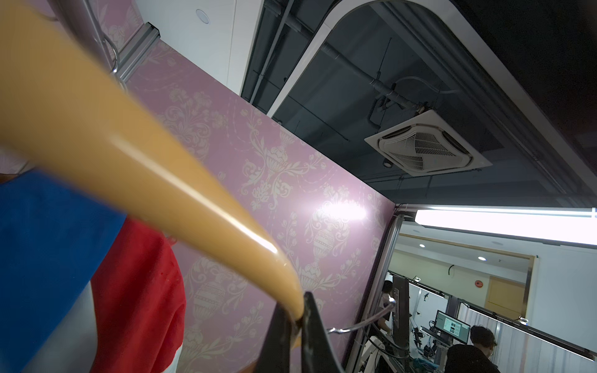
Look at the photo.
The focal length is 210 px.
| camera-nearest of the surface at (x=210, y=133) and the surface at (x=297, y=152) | The surface at (x=210, y=133). |
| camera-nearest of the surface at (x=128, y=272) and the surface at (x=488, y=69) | The surface at (x=128, y=272). |
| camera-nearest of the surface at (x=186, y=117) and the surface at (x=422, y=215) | The surface at (x=186, y=117). |
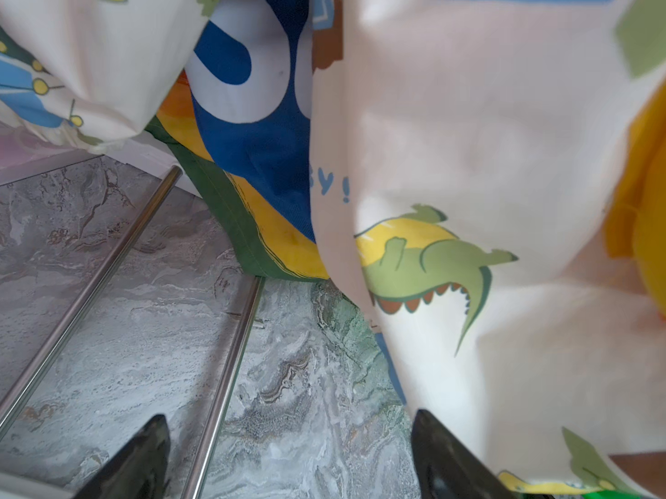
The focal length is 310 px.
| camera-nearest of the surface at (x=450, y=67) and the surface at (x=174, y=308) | The surface at (x=450, y=67). |
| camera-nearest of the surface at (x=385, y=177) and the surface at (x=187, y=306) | The surface at (x=385, y=177). |
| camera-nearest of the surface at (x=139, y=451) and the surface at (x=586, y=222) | The surface at (x=139, y=451). |
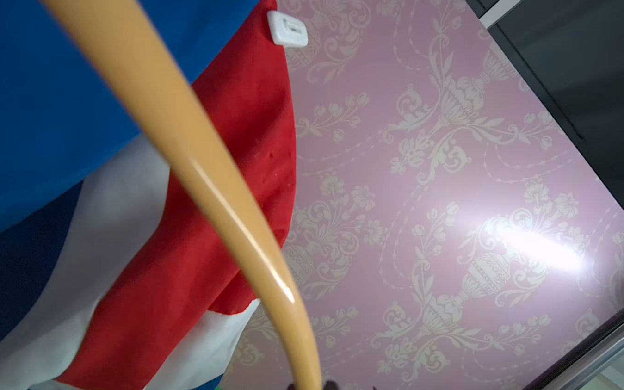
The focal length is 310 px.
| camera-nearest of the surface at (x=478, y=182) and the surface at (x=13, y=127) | The surface at (x=13, y=127). |
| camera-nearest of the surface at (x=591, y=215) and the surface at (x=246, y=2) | The surface at (x=246, y=2). |
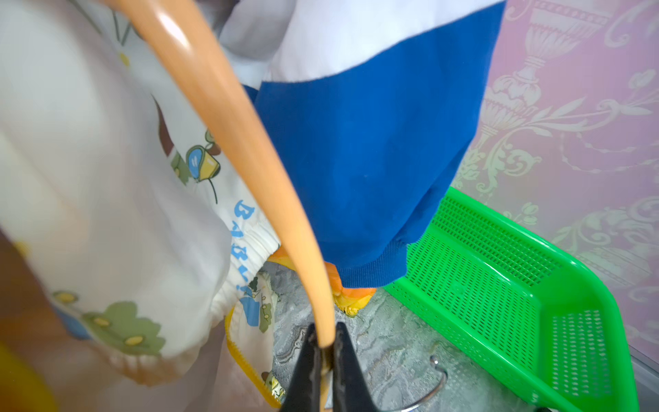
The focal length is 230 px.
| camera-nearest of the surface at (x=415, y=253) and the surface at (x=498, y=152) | The surface at (x=498, y=152). |
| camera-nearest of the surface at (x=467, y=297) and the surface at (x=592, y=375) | The surface at (x=592, y=375). |
